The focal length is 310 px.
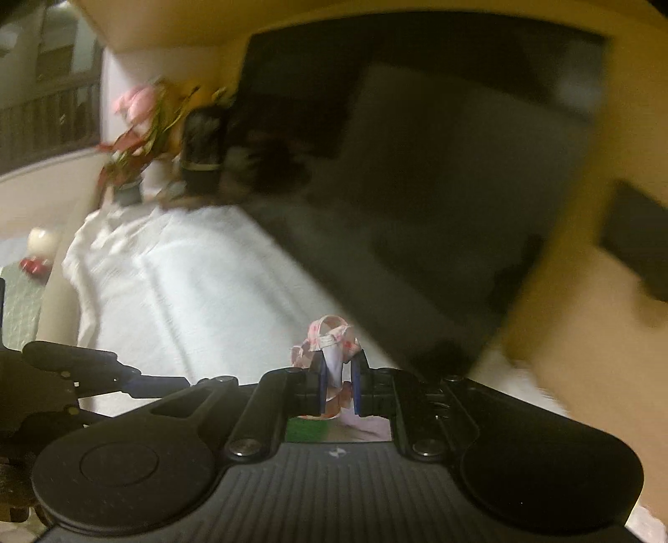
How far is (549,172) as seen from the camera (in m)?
0.203

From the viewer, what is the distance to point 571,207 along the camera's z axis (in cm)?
27.5

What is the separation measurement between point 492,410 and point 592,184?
331mm

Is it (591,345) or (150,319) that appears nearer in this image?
(591,345)

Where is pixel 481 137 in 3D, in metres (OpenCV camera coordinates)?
(0.131, -0.136, 0.245)

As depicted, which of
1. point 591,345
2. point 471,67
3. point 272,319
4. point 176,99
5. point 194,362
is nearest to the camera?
point 471,67

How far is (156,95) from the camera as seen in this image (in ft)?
3.086

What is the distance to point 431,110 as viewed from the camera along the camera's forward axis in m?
0.279

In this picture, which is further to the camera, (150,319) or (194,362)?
(150,319)

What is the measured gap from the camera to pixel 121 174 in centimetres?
61.3

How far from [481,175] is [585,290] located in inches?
7.60

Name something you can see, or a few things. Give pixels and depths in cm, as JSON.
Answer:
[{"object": "dark jar", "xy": [205, 146], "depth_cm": 71.3}]

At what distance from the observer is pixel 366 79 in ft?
1.110

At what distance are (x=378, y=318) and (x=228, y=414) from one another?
309mm

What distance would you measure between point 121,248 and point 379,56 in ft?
2.010

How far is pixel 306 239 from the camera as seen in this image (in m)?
0.477

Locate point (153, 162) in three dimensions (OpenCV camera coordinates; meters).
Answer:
(-0.597, -0.387, 0.811)

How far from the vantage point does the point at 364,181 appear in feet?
1.174
